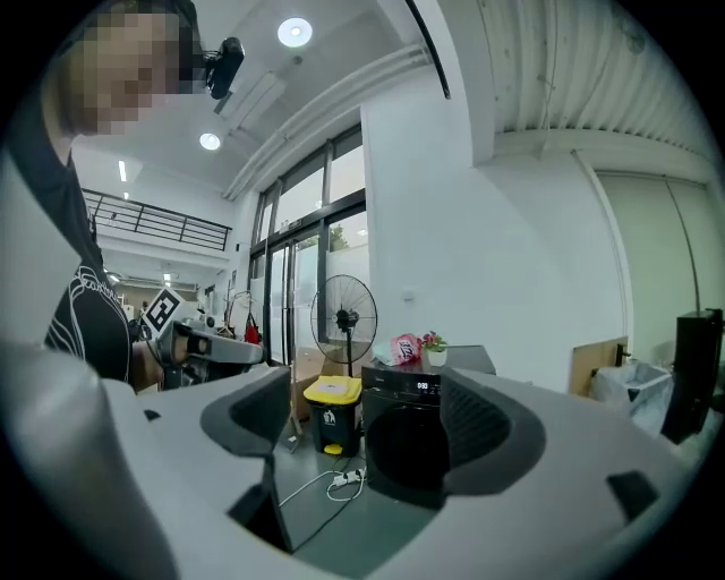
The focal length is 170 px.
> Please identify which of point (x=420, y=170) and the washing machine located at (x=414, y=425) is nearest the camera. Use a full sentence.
Measured from the camera, the closer of point (x=420, y=170) and the washing machine located at (x=414, y=425) is the washing machine located at (x=414, y=425).
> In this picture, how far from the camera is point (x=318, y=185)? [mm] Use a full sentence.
Point (x=318, y=185) is at a depth of 2922 mm.
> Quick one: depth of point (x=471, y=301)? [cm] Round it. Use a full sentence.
The depth of point (x=471, y=301) is 122 cm.
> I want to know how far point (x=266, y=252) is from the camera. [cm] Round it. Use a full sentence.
From the lens, point (x=266, y=252) is about 340 cm away.
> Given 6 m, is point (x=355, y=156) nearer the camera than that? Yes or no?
Yes
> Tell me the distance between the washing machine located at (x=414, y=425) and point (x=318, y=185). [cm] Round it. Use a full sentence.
The actual distance between the washing machine located at (x=414, y=425) and point (x=318, y=185) is close to 359 cm.
